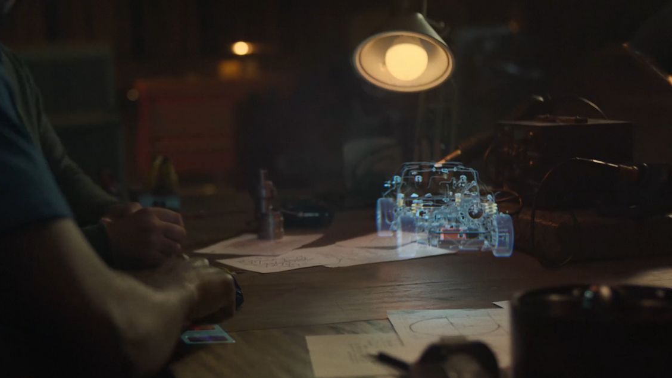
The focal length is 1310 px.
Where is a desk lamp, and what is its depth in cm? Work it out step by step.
Position in the image: (405, 56)
Edge pixels: (352, 58), (452, 54)
Apparent span = √((452 - 352)² + (58 - 54)²) = 100 px
True span ≈ 16.4 cm
Distance = focal length × true span / apparent span = 1310 × 16.4 / 100 = 214.8 cm
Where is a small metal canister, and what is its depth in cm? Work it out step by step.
Position in the image: (267, 209)
Edge pixels: (261, 169), (273, 239)
Apparent span = √((273 - 261)² + (239 - 169)²) = 71 px
True span ≈ 11.5 cm
Distance = focal length × true span / apparent span = 1310 × 11.5 / 71 = 212.2 cm
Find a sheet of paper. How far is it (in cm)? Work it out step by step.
Position in the image: (368, 254)
Edge pixels: (284, 254), (452, 252)
Apparent span = √((452 - 284)² + (254 - 252)²) = 168 px
True span ≈ 24.9 cm
Distance = focal length × true span / apparent span = 1310 × 24.9 / 168 = 194.2 cm
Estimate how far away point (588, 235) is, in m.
1.850
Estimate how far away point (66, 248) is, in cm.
131.0
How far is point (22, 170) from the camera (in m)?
1.304
